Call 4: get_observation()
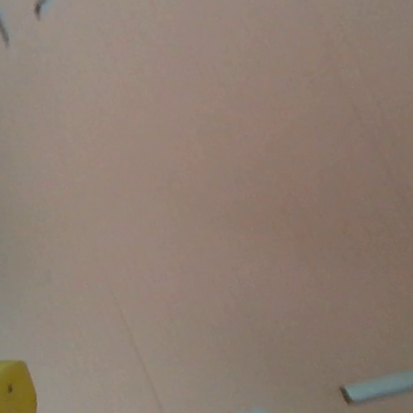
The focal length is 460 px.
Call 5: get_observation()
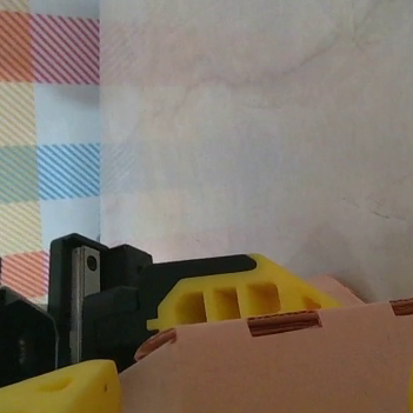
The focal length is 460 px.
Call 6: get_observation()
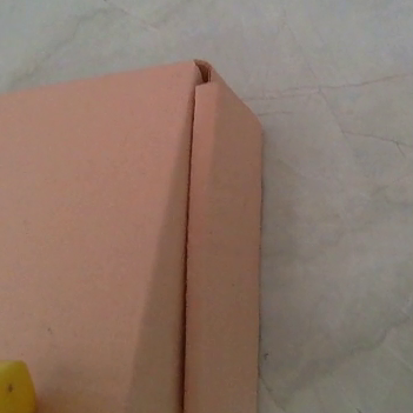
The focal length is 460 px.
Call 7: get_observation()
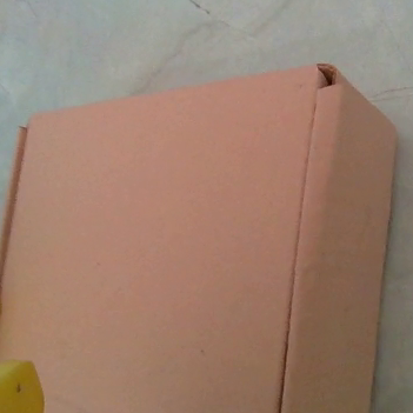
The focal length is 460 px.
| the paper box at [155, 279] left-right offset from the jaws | Left by 0.03 m. |
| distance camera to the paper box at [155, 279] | 0.13 m. |
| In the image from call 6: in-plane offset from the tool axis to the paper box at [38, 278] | Left by 0.05 m and up by 0.01 m. |
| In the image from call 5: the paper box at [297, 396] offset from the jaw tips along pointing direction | 0.01 m. |
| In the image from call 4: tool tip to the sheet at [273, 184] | 0.05 m. |
